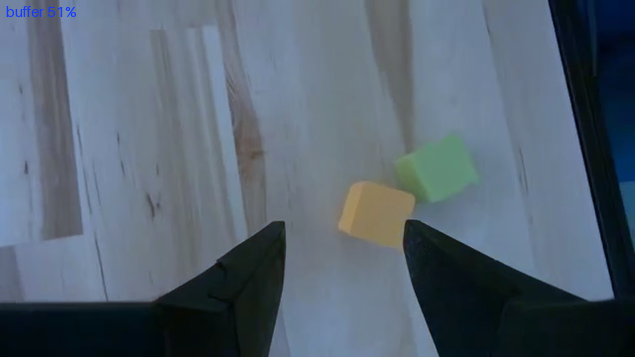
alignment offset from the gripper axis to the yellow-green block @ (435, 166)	Right: 51 mm and up: 5 mm
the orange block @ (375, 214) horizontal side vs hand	Right
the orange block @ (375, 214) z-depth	166 mm
